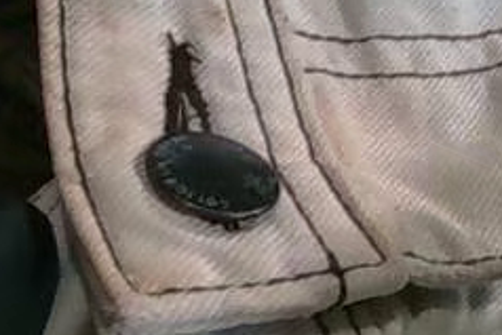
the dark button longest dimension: 1.6 centimetres.
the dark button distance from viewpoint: 10.1 centimetres.
